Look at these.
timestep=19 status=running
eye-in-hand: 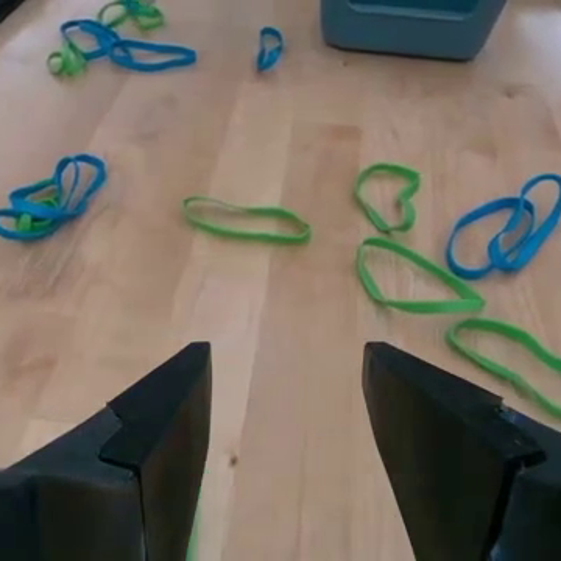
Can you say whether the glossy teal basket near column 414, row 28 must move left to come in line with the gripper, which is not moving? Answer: yes
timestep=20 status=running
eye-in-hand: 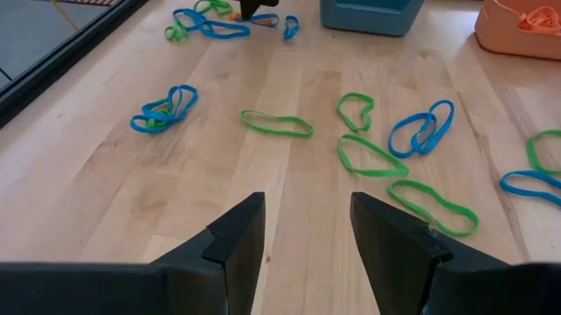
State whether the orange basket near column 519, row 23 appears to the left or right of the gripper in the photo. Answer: right
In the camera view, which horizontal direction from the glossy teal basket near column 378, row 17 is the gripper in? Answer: left
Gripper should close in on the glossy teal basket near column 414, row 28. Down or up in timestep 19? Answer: up
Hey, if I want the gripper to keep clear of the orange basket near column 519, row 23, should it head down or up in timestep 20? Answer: down
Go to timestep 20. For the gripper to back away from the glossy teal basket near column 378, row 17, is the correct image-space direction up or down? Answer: down
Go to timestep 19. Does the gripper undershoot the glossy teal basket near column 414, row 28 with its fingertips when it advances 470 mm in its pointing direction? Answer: no
